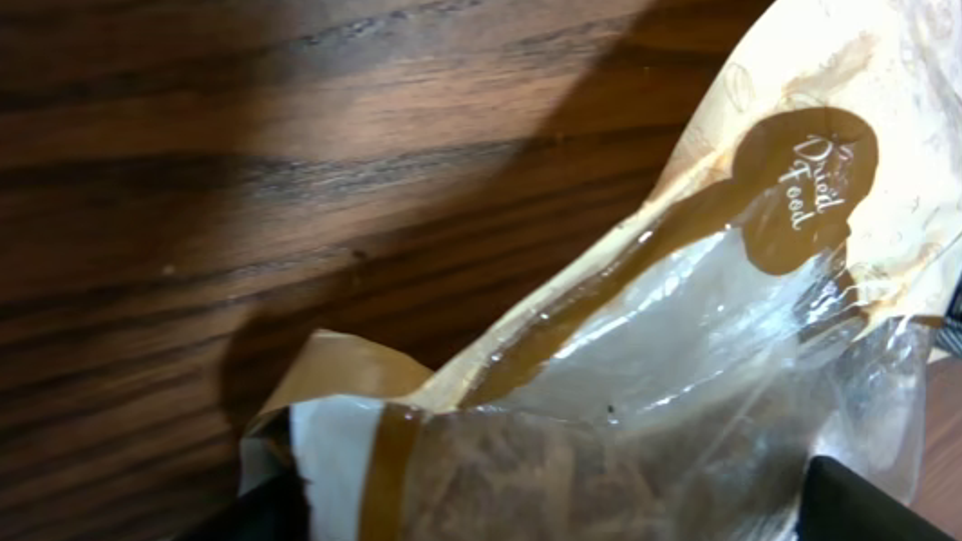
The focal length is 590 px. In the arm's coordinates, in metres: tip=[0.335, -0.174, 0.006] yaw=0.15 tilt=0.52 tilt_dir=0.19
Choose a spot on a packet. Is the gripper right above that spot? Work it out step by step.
Packet: pixel (568, 471)
Spot straight below the gripper: (545, 488)
Error right in the picture ≈ 0.001 m
Error up in the picture ≈ 0.010 m
Picture right, in the arm's axes = (cos(yaw), sin(yaw)) = (cos(0.15), sin(0.15)) = (0.989, 0.149)
Picture up, in the arm's axes = (-sin(yaw), cos(yaw)) = (-0.149, 0.989)
Move = error right · picture right + error up · picture up = 0.001 · (0.989, 0.149) + 0.010 · (-0.149, 0.989) = (-0.001, 0.010) m
Target = tip + move = (0.335, -0.174) + (-0.001, 0.010) = (0.334, -0.164) m
Distance to move = √((-0.001)² + 0.010²) = 0.010 m
Lined up (within 0.02 m)? 0.010 < 0.02, so yes
